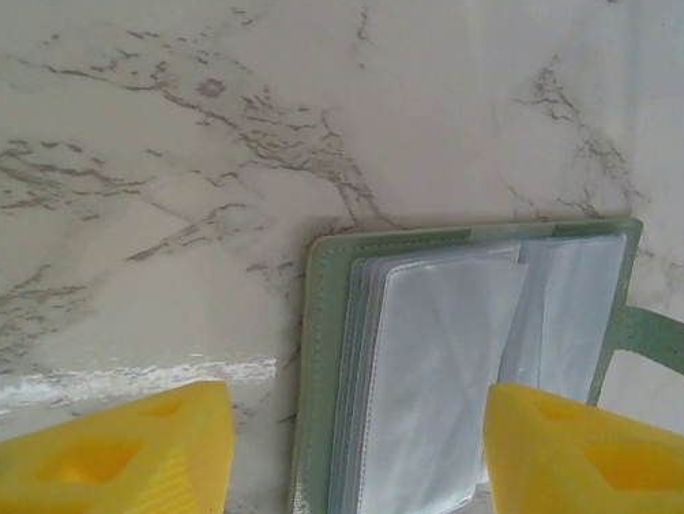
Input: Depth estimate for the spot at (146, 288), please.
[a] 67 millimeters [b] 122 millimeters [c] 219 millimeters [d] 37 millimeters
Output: [b] 122 millimeters
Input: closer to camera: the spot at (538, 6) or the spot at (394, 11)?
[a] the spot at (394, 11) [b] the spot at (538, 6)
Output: [a] the spot at (394, 11)
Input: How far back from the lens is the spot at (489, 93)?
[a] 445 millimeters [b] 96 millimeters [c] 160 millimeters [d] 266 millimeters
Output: [c] 160 millimeters
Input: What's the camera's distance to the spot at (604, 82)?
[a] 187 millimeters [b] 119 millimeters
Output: [a] 187 millimeters
